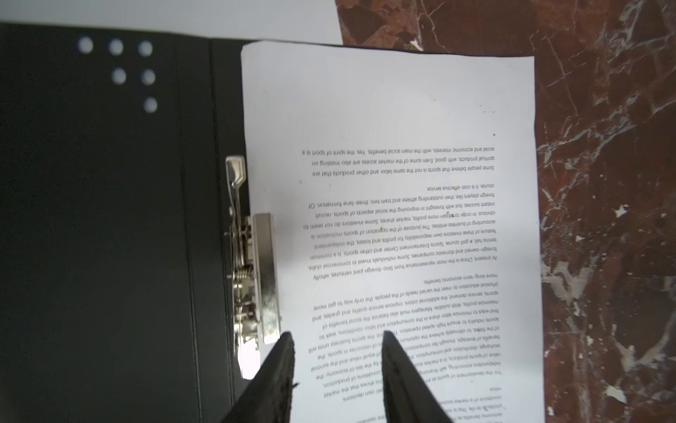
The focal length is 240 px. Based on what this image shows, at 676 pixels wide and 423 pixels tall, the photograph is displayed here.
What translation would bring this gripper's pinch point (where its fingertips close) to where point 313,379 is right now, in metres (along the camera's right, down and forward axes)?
(-0.014, 0.055, 0.066)

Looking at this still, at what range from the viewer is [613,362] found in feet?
0.704

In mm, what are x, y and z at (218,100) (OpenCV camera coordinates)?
(-72, -62, 143)

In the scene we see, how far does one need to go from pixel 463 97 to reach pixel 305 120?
11.8cm

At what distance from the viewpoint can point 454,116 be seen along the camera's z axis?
173 mm

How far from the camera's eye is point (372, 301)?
16.6cm

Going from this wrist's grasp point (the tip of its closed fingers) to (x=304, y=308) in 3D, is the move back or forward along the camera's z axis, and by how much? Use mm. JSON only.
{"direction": "forward", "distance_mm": 62}

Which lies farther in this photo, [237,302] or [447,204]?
[447,204]

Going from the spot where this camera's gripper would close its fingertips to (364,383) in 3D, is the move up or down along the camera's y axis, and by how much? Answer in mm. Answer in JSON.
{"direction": "down", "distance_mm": 64}

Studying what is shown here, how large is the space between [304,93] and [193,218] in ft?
0.327

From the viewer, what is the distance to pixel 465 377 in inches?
7.20

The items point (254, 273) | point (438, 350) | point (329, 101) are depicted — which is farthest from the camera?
point (438, 350)

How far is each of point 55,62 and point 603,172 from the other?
0.393 metres

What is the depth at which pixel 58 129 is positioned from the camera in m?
0.129

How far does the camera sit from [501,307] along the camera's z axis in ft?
0.605

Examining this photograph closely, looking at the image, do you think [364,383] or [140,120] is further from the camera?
[364,383]

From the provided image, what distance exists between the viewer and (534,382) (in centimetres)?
19.5

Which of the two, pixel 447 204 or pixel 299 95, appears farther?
pixel 447 204

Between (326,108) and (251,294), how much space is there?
121mm

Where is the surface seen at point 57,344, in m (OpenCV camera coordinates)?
(-0.157, 0.070, 0.133)

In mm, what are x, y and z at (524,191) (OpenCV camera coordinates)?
(146, -14, 184)

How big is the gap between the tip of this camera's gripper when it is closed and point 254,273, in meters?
0.064

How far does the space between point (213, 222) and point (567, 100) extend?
28.6 centimetres

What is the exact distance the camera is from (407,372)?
0.232 feet

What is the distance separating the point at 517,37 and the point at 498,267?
0.547 feet

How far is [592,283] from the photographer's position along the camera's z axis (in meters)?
0.207

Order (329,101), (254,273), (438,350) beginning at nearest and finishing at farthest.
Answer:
(254,273) < (329,101) < (438,350)
